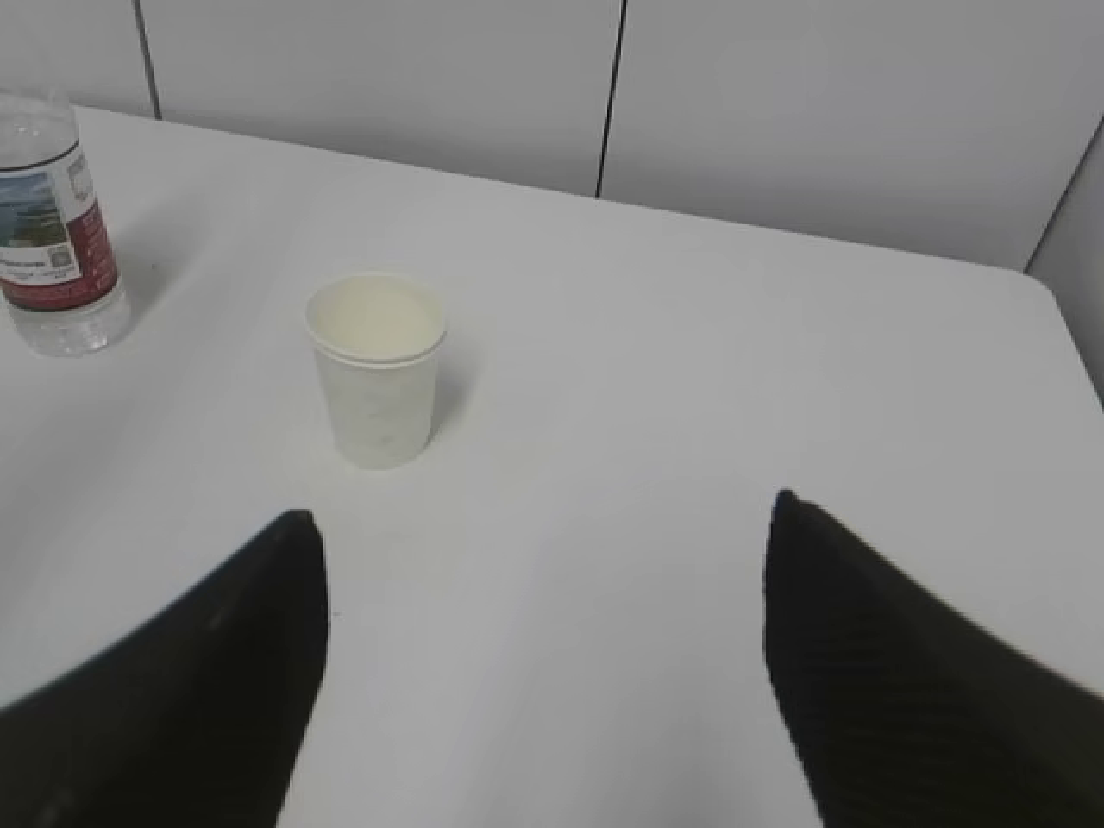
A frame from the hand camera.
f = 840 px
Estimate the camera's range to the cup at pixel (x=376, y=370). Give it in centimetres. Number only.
41.3
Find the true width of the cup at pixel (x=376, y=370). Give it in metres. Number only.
0.062
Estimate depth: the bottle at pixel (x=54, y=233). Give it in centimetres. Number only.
46.4
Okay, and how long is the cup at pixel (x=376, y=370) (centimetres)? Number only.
10.6
